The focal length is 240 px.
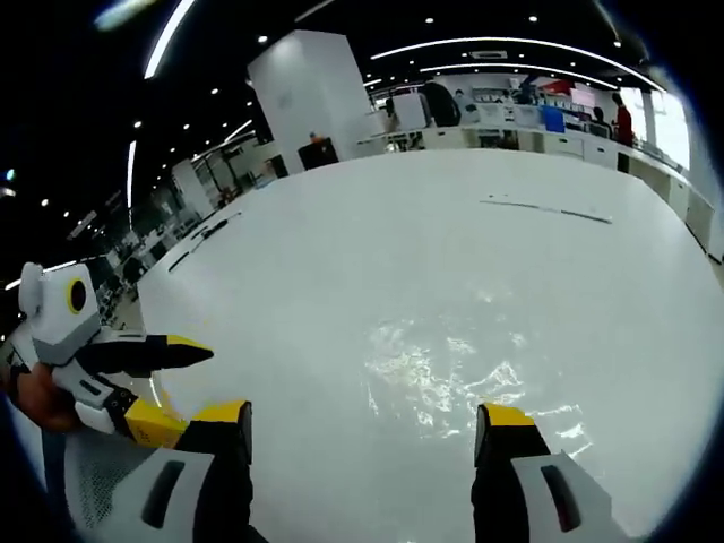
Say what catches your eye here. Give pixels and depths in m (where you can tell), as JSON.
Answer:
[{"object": "clear zip bag", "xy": [458, 362]}, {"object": "white table", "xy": [373, 238], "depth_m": 0.405}]

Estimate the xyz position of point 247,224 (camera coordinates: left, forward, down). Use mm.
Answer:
(419, 769, -231)

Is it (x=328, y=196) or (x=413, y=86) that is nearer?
(x=328, y=196)

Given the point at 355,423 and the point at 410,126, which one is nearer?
the point at 355,423

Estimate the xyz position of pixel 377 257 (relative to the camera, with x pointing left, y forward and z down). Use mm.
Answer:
(-22, 355, -47)

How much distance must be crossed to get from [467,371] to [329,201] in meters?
0.60

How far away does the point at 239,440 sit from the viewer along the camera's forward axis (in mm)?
69

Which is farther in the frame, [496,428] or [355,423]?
[355,423]

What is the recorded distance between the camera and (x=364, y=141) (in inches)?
92.12

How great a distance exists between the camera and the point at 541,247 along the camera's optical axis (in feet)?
0.88

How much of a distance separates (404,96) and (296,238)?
2.24 m

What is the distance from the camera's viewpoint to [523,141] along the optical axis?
261.7cm

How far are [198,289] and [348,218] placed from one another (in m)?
0.40

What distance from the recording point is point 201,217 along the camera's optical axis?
4421 millimetres

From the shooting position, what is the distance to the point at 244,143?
4.47 m

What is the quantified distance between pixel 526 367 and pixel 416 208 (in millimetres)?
372

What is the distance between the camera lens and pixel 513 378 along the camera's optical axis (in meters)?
0.16

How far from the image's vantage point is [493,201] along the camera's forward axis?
40.3 cm
